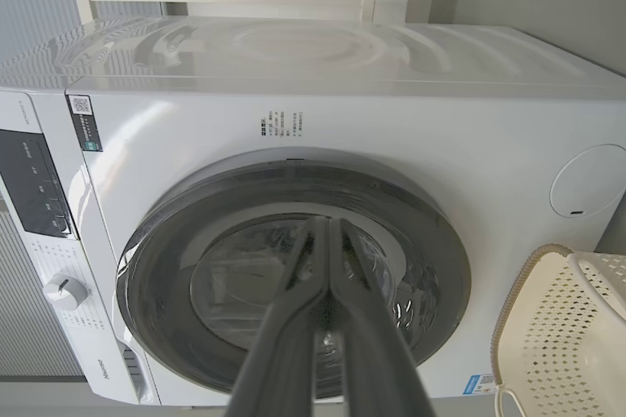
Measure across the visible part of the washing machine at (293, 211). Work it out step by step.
Actual size ≈ 75.5 cm
Opposite edges: (10, 211), (614, 211)
Size in pixels = 614 - 10 = 604 px
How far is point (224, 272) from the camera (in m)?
0.544
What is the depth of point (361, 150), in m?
0.456
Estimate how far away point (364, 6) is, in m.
1.134
